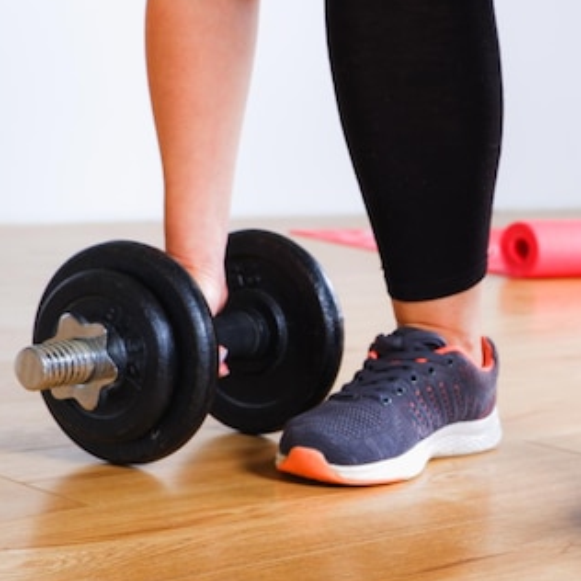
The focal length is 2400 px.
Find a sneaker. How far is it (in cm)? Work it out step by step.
Location: (396, 414)
Endpoints: (278, 466), (495, 372)
Size in the image = sqrt((495 - 278)^2 + (466 - 372)^2) = 236 px
True size ≈ 21.9 cm
Depth = focal length * true size / size in the image = 2400 * 21.9 / 236 = 222.7 cm
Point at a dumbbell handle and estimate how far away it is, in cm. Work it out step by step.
Location: (98, 363)
Endpoints: (13, 366), (269, 328)
Size in the image = sqrt((269 - 13)^2 + (366 - 328)^2) = 259 px
True size ≈ 23.0 cm
Depth = focal length * true size / size in the image = 2400 * 23.0 / 259 = 213.1 cm
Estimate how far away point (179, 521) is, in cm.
205.1
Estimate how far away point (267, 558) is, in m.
1.95
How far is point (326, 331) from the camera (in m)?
2.29
